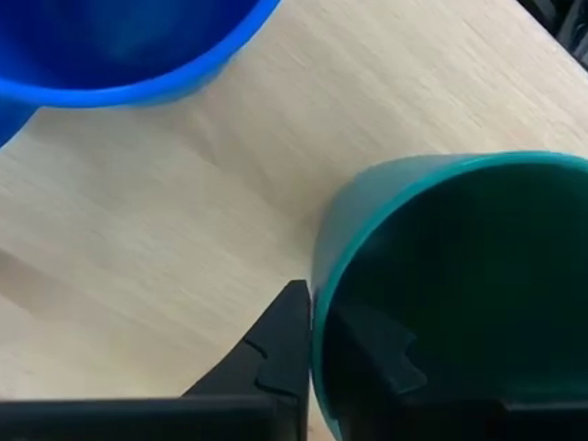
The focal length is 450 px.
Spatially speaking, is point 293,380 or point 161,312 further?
point 161,312

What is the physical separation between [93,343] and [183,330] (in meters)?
0.071

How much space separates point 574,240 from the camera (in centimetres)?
11.8

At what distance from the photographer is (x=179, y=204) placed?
176mm

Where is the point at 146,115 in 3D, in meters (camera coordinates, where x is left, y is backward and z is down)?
(0.055, -0.167, -0.039)

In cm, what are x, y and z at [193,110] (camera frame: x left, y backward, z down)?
(3.8, -17.0, -4.2)

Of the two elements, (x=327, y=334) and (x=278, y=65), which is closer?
(x=327, y=334)

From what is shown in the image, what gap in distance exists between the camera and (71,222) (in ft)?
0.554

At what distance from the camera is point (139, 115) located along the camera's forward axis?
16.7cm

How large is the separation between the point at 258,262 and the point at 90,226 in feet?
0.220

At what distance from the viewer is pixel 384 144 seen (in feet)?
0.620

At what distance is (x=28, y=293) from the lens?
21.5cm

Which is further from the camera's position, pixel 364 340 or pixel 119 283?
pixel 119 283

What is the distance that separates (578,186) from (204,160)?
12.4cm

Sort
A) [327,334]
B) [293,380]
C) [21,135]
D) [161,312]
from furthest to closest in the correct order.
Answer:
[161,312] > [21,135] > [327,334] > [293,380]

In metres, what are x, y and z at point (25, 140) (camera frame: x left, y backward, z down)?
(0.097, -0.160, -0.029)

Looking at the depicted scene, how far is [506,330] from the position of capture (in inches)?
5.43

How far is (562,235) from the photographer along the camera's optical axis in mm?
121

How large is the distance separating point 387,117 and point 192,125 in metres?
0.079

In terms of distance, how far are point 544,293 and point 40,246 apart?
172 mm

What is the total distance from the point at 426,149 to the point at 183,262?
11.2 cm

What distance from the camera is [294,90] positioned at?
0.580 ft

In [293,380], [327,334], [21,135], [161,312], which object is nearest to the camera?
[293,380]
